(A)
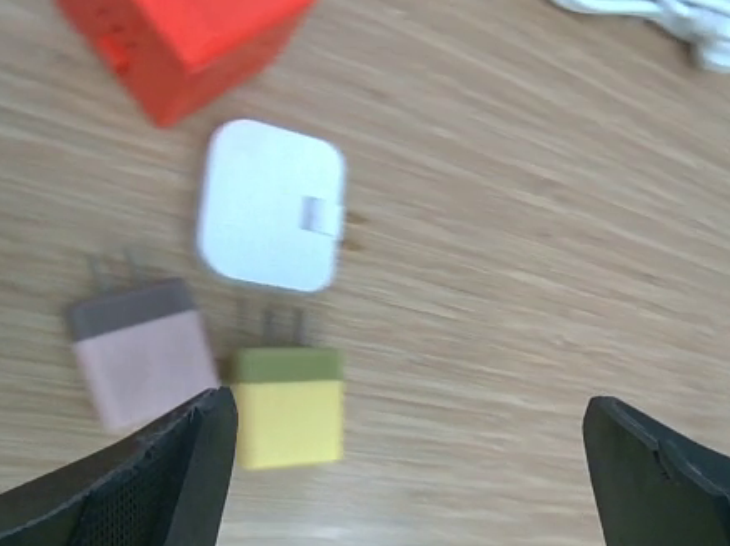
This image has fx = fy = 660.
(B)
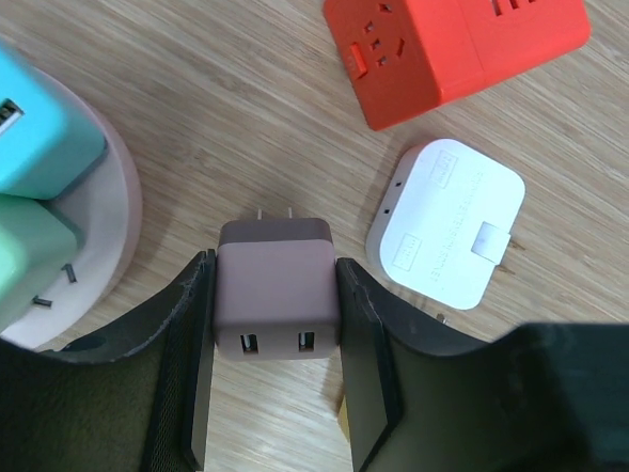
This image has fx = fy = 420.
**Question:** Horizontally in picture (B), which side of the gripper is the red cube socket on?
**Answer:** right

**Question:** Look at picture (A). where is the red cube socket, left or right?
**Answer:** left

